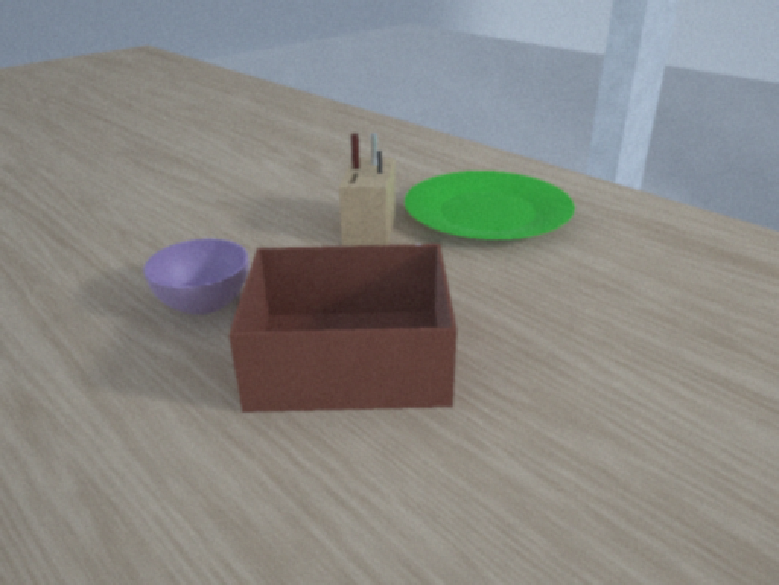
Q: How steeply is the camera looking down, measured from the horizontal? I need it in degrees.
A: 32
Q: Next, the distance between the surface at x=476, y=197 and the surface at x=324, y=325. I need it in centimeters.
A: 31.2
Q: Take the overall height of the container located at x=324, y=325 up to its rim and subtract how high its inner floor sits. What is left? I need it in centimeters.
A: 6.6
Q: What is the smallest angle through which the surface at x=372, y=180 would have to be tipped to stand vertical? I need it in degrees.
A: 88
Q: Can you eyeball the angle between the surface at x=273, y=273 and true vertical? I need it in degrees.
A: 0
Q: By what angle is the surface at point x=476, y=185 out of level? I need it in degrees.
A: 17
